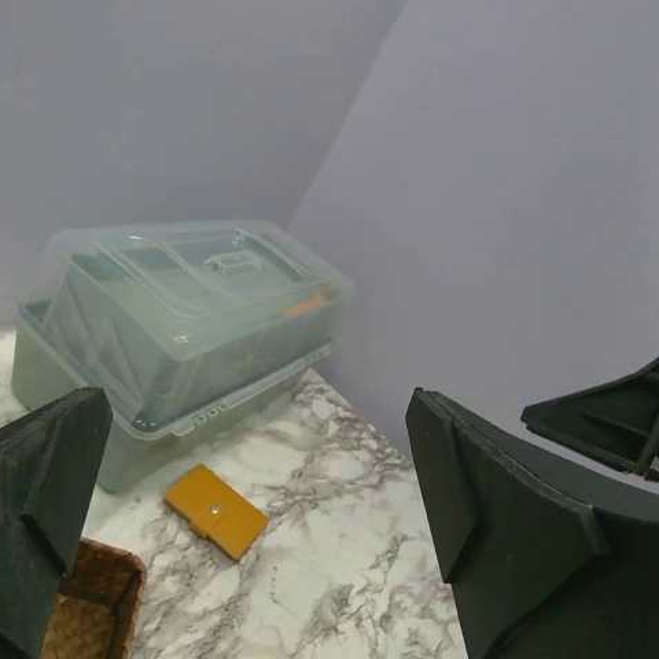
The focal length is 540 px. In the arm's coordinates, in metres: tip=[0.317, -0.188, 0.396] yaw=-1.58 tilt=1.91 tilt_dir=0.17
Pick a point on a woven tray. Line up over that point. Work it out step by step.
Woven tray: pixel (94, 614)
Where the gripper would land: below the picture
Offset right in the picture ≈ 0.010 m
Offset up in the picture ≈ 0.167 m
Picture right, in the arm's axes = (cos(yaw), sin(yaw)) = (cos(-1.58), sin(-1.58)) = (-0.009, -1.000)
Picture up, in the arm's axes = (-sin(yaw), cos(yaw)) = (1.000, -0.009)
Move = offset right × picture right + offset up × picture up = 0.010 × (-0.009, -1.000) + 0.167 × (1.000, -0.009) = (0.167, -0.012) m
New position = tip + move = (0.317, -0.188) + (0.167, -0.012) = (0.484, -0.200) m
Length of the move = √(0.167² + (-0.012)²) = 0.167 m
Lined up before moving (within 0.02 m)? 0.167 ≥ 0.02, so no
